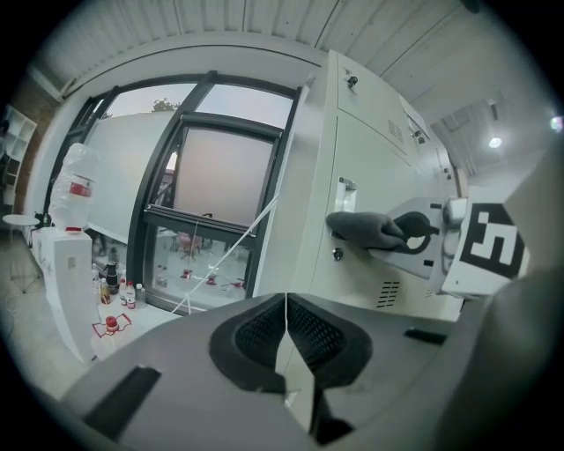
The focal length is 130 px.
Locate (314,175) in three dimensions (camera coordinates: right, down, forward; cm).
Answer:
(4.7, -8.0, 19.8)

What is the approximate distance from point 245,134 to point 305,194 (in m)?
1.064

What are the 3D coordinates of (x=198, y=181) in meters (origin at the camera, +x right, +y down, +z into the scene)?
(-0.702, -0.369, 0.958)

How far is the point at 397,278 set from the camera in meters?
0.239

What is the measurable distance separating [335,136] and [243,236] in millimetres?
501

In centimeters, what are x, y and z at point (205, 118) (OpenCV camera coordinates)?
(-61.3, -85.2, 78.3)

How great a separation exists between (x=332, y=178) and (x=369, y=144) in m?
0.149

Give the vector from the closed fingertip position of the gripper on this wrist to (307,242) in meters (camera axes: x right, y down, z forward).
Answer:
(0.026, -0.030, 0.079)

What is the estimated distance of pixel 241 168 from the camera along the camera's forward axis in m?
0.994

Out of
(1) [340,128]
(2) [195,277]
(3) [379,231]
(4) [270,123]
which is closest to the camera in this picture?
(3) [379,231]

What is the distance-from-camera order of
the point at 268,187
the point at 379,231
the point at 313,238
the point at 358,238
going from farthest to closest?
the point at 268,187, the point at 313,238, the point at 358,238, the point at 379,231

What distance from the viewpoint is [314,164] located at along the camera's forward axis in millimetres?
208

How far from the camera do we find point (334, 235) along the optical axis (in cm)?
20.0

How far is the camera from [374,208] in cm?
22.5

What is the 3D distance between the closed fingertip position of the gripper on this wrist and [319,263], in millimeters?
95

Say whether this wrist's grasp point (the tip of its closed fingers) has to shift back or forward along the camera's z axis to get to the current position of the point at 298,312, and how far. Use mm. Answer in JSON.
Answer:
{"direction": "back", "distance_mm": 22}

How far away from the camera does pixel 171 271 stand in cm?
102.6

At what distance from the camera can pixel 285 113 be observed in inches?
40.92

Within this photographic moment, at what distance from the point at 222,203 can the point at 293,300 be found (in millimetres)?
1077

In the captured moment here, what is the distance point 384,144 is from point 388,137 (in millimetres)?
43

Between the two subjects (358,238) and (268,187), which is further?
(268,187)

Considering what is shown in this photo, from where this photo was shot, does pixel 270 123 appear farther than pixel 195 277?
No

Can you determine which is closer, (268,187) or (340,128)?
(340,128)

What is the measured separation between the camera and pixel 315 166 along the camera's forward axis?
0.203m

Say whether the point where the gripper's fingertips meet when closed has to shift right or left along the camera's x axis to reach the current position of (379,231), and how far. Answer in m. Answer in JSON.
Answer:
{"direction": "right", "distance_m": 0.092}

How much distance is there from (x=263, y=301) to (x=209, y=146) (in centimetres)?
125.5

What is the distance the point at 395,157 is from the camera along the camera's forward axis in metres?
0.256
